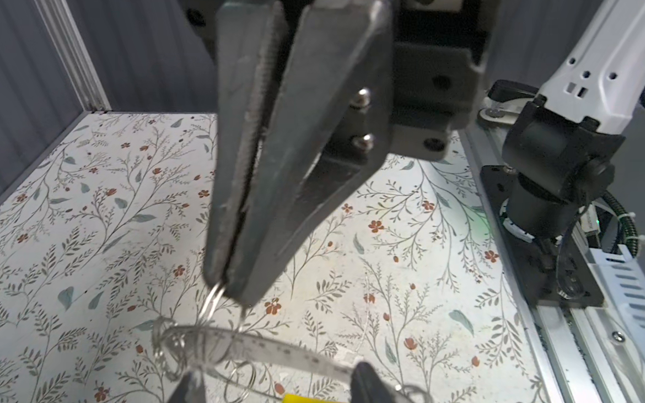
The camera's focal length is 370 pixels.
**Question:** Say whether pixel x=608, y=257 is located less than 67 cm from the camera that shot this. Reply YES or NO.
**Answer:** YES

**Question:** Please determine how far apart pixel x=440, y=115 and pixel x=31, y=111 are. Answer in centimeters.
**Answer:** About 75.6 cm

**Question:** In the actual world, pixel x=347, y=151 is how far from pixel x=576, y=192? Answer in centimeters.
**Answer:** About 34.3 cm

